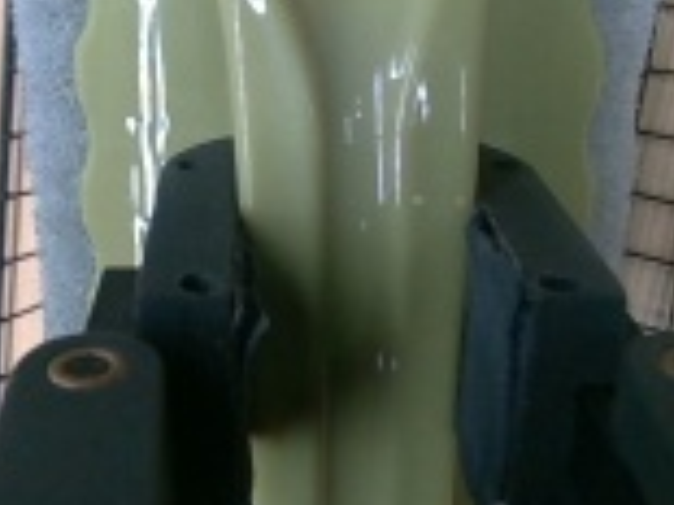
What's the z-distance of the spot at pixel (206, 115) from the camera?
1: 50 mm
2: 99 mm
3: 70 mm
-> 2
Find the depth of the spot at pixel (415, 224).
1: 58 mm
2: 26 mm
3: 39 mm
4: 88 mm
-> 4
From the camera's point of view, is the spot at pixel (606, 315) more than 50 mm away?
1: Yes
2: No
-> 1
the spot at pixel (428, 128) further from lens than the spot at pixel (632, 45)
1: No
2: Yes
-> 1
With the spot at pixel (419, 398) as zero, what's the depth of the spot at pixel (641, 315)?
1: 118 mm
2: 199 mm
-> 1
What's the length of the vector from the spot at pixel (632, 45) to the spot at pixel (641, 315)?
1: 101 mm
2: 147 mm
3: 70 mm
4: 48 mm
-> 1
